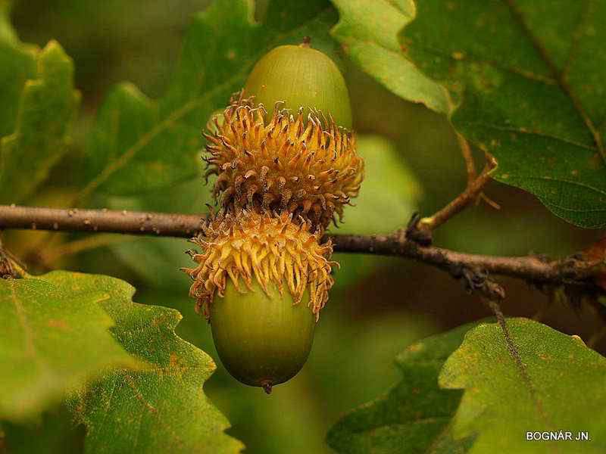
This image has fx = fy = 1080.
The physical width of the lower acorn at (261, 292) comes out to 1 in.
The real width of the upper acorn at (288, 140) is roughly 1 in.
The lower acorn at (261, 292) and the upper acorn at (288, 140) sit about 1 in from each other.
